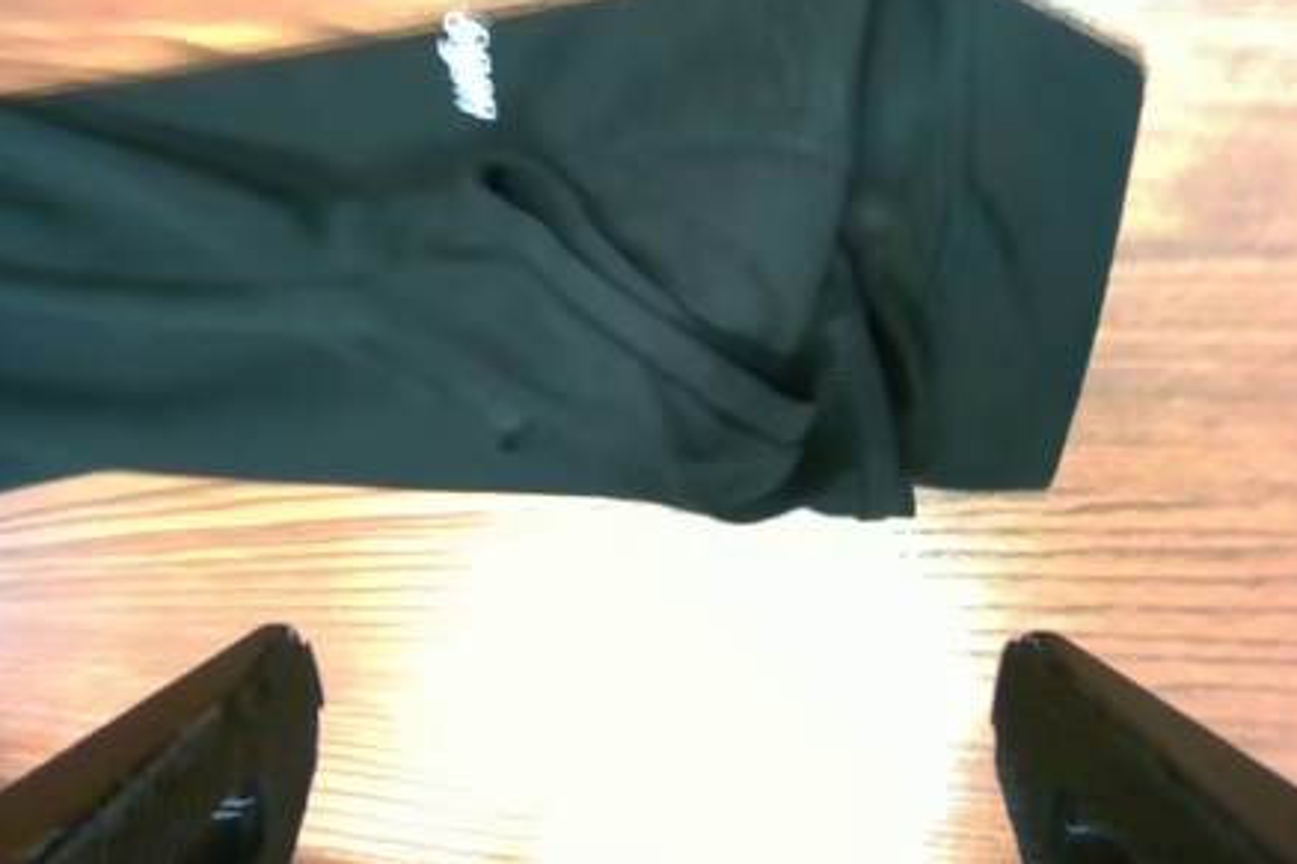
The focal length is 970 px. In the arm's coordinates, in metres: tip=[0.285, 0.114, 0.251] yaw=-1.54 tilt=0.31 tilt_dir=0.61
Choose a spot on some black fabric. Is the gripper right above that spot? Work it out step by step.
Black fabric: pixel (710, 289)
Going straight down, the gripper lands at: (780, 313)
Gap right in the picture ≈ -0.025 m
Gap up in the picture ≈ 0.008 m
Picture right, in the arm's axes = (cos(yaw), sin(yaw)) = (cos(-1.54), sin(-1.54)) = (0.031, -1.000)
Picture up, in the arm's axes = (-sin(yaw), cos(yaw)) = (1.000, 0.031)
Move = gap right × picture right + gap up × picture up = -0.025 × (0.031, -1.000) + 0.008 × (1.000, 0.031) = (0.007, 0.025) m
New position = tip + move = (0.285, 0.114) + (0.007, 0.025) = (0.292, 0.139) m
Distance to move = √(0.007² + 0.025²) = 0.026 m
Lined up (within 0.02 m)? 0.026 ≥ 0.02, so no
